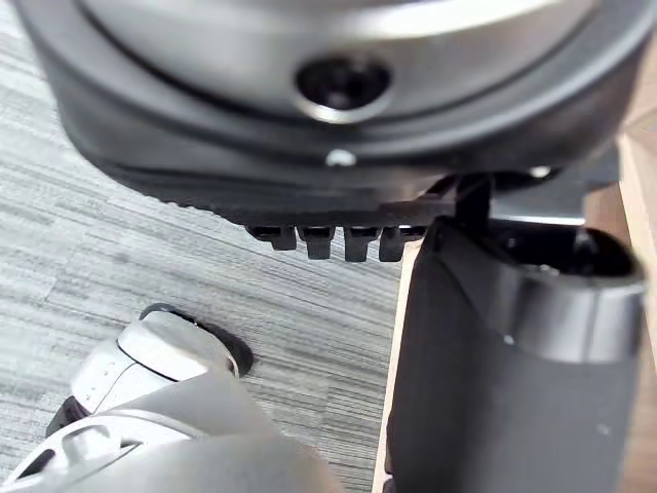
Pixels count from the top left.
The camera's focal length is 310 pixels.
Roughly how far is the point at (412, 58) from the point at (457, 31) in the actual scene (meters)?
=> 0.006 m
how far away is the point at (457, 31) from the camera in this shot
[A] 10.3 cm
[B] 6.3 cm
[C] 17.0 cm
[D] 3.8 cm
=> [D] 3.8 cm
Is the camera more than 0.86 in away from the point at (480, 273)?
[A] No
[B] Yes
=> [B] Yes
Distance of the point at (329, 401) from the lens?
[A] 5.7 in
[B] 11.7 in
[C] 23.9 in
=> [C] 23.9 in
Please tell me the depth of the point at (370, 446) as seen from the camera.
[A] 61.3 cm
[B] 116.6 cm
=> [A] 61.3 cm
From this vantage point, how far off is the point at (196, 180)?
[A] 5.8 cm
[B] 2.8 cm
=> [A] 5.8 cm
